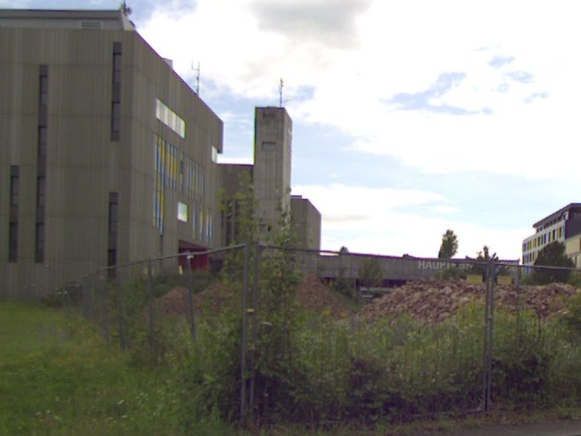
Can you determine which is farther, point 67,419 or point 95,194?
point 95,194

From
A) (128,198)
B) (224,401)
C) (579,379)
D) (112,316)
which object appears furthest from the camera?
(128,198)

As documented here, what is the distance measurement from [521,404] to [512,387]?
28 cm

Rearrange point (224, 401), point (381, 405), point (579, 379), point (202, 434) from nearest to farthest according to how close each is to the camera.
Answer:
point (202, 434) < point (224, 401) < point (381, 405) < point (579, 379)

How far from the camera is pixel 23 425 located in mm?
8350

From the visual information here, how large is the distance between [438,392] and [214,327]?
2.75m

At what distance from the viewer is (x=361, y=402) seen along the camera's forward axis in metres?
9.62

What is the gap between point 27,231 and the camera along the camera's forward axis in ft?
256

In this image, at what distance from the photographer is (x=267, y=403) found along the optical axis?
8.94 meters

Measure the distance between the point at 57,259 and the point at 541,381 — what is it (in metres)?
70.1

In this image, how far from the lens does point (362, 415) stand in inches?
375

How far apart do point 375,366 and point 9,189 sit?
73.6m

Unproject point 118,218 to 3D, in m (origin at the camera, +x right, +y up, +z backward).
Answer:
(-14.70, -0.17, -77.19)

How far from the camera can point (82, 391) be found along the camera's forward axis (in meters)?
11.8

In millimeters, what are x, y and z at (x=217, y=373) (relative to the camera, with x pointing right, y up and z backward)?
(-757, -1586, -9161)

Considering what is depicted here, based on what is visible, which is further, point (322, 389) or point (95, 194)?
point (95, 194)

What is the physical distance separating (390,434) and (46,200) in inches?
2851

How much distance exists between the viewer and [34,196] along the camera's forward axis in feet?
257

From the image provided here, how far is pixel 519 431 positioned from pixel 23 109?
246ft

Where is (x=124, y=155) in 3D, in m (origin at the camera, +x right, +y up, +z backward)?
(-14.13, 5.04, -77.65)

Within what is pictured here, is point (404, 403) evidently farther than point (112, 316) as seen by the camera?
No

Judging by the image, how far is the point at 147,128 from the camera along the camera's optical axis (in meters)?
82.6

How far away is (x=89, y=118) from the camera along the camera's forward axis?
78227 millimetres
